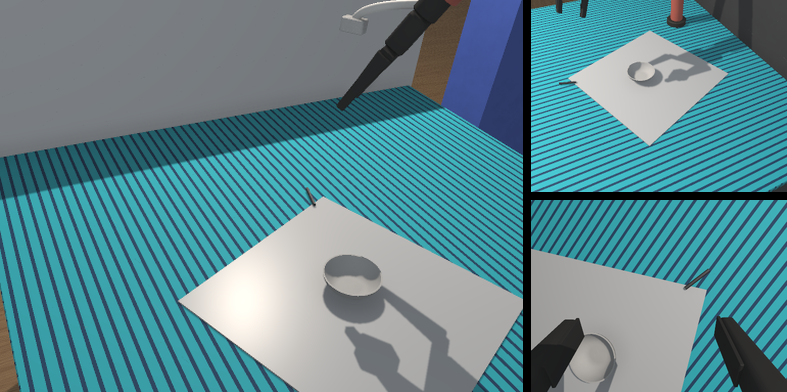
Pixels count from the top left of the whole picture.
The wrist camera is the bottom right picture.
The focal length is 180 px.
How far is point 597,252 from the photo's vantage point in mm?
392

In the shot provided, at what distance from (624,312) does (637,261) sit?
0.368 feet

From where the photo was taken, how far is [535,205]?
417mm

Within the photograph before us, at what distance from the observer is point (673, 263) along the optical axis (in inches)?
14.38

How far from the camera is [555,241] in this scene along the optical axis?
408mm

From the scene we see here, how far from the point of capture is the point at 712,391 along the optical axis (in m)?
0.352

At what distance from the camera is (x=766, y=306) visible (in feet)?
1.106

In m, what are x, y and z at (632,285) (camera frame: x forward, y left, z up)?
(0.376, 0.056, 0.022)

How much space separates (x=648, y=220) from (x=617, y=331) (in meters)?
0.245

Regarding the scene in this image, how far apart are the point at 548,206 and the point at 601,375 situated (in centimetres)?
40.0

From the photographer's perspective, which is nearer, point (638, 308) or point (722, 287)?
point (722, 287)

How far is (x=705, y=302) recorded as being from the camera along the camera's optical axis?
35.5 centimetres

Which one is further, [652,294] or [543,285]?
[543,285]

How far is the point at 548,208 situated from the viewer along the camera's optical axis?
41.2cm

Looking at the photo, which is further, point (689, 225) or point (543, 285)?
point (543, 285)

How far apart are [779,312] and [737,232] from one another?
0.172m

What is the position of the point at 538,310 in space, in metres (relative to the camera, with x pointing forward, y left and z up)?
(0.411, 0.279, -0.033)

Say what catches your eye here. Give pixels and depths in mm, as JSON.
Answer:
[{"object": "bowl", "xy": [593, 358], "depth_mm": 384}]
